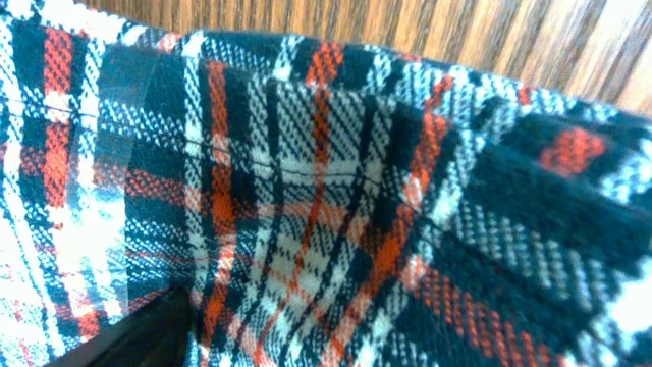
From the camera, how far is pixel column 527, row 29? about 6.7cm
How far away does pixel column 157, row 320 sit from the point where this was shot? about 7.5cm
Find the distance between pixel column 467, row 23 and the camera. about 7.0cm
camera to pixel column 175, row 299 distance pls about 8.3cm
What is the depth value of pixel column 601, row 63? about 6.5cm
camera to pixel column 448, row 33 distance pls about 7.2cm
Estimate the real-world distance between pixel column 527, row 29 and pixel column 448, row 33. about 1.5cm
depth from camera for pixel column 540, row 58 about 6.8cm
